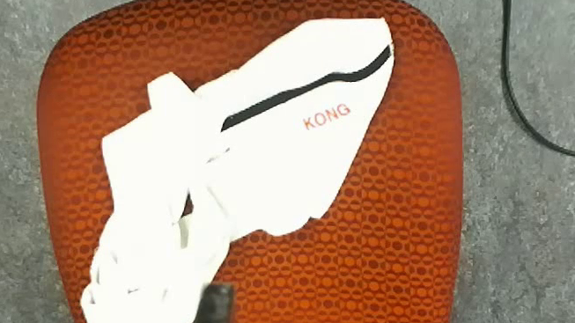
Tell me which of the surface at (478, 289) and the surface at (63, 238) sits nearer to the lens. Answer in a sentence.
Of the surface at (478, 289) and the surface at (63, 238), nearest the camera position is the surface at (63, 238).
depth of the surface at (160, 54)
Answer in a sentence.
Looking through the camera, the surface at (160, 54) is about 743 mm away.
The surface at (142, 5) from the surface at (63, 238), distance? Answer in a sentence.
The surface at (63, 238) lies at a distance from the surface at (142, 5) of about 291 mm.
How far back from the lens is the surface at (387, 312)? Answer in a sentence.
From the viewpoint of this photo, the surface at (387, 312) is 797 mm away.
